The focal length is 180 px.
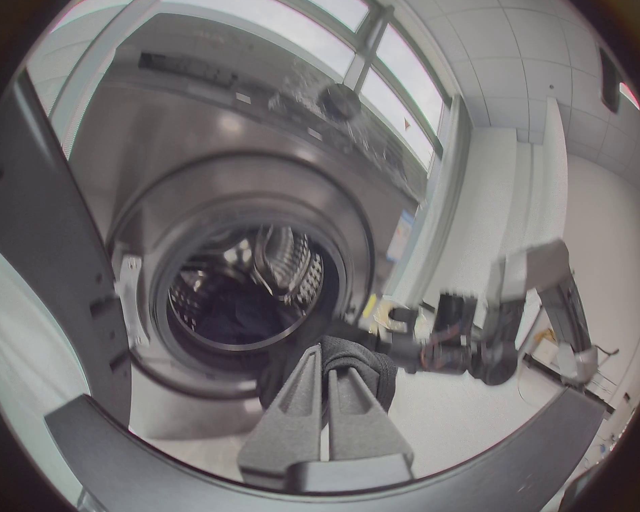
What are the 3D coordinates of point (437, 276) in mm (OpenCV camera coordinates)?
(1545, 279, 2048)

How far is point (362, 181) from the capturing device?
10.05 inches

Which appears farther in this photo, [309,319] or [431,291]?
[431,291]

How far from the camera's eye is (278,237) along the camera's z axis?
53.7 cm

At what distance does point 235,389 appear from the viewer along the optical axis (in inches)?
10.94

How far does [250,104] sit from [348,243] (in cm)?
24.3

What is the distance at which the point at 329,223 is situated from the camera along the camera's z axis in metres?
0.27

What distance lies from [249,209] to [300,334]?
302 millimetres

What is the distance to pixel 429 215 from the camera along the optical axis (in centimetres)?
166.0

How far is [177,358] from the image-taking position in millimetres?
196

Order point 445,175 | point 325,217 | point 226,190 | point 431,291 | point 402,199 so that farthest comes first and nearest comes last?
point 431,291, point 445,175, point 402,199, point 325,217, point 226,190

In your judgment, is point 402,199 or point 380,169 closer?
point 380,169

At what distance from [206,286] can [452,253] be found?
248.4cm

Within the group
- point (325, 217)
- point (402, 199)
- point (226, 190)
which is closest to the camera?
point (226, 190)

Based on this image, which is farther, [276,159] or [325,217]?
[325,217]

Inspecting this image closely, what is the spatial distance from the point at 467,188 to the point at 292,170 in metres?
2.61

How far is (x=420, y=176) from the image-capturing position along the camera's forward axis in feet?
1.09

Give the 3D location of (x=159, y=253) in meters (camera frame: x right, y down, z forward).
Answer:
(-0.179, -0.003, 0.154)

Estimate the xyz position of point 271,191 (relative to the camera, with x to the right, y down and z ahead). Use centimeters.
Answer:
(-5.9, -7.9, 20.4)

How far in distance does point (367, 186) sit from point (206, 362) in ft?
1.31

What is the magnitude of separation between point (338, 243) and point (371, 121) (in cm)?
20.5

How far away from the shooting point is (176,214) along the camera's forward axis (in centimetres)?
15.4

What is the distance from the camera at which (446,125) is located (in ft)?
5.04
